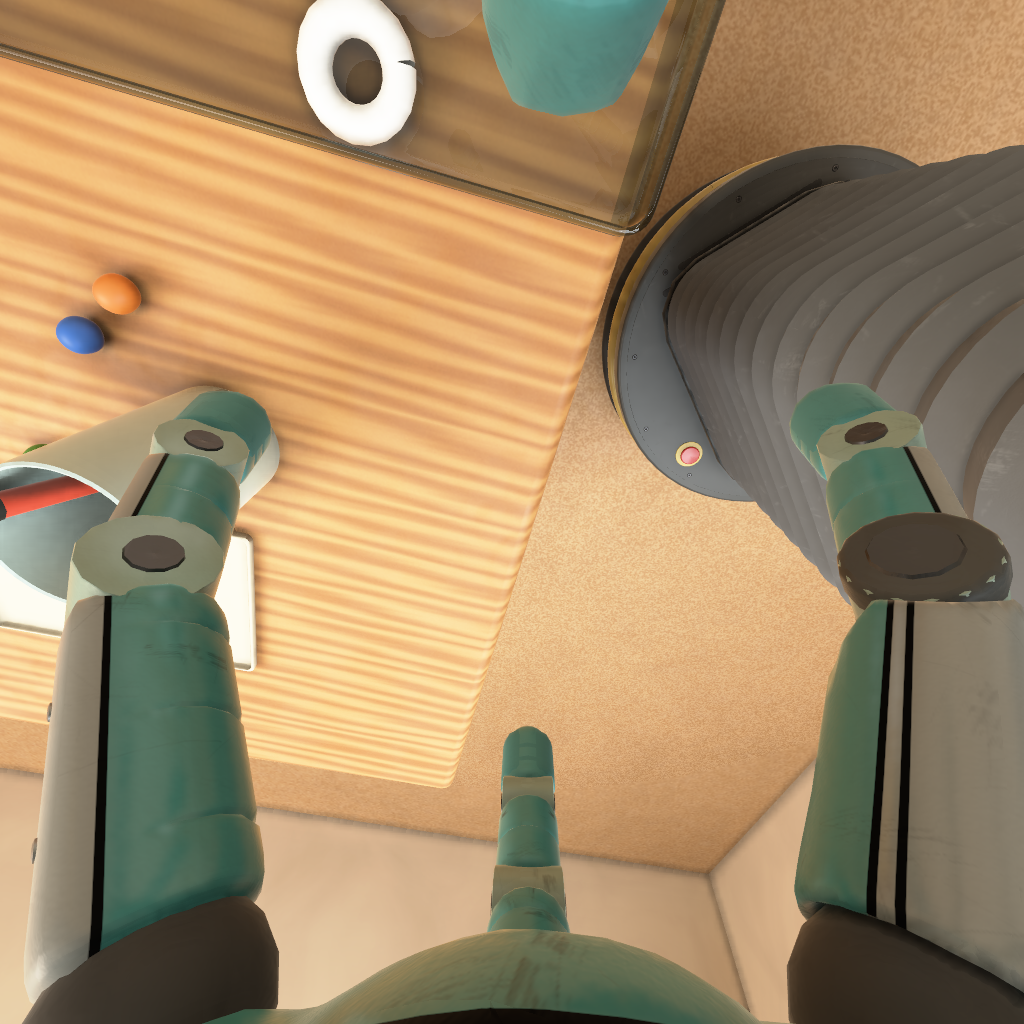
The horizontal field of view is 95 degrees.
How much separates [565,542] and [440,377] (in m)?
0.971

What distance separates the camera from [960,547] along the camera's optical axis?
0.060 meters

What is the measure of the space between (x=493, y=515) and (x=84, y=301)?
0.287 metres

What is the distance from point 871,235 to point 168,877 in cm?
55.8

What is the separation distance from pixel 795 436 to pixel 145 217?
1.133 feet

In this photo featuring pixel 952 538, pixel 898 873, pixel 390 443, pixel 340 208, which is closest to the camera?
pixel 898 873

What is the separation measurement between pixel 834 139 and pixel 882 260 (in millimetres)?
709

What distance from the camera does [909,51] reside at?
2.510ft

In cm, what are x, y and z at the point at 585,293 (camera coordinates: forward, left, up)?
(27.8, -4.4, 12.9)

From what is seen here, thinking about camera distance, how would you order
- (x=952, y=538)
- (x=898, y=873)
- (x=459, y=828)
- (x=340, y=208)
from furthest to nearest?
1. (x=459, y=828)
2. (x=340, y=208)
3. (x=952, y=538)
4. (x=898, y=873)

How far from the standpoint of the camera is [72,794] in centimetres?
4.5

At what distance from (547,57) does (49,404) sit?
0.419 metres

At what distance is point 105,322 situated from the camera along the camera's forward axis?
291mm

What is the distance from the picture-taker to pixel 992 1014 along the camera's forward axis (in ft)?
0.113

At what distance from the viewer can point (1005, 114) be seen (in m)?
0.801

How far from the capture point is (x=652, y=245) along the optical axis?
2.489 feet

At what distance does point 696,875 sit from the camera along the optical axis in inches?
81.14

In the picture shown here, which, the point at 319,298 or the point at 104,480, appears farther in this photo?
the point at 319,298

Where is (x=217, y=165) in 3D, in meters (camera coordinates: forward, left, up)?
(0.251, 0.157, 0.185)

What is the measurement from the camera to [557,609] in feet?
4.443

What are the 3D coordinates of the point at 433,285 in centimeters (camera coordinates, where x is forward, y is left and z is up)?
(27.7, 4.6, 13.4)

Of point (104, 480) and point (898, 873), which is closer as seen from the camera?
point (898, 873)
